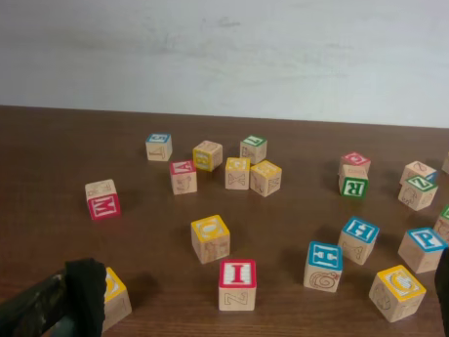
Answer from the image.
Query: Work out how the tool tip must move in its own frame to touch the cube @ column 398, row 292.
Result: right by 0.114 metres / down by 0.139 metres / forward by 0.115 metres
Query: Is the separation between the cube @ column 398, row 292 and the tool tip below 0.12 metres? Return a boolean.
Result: false
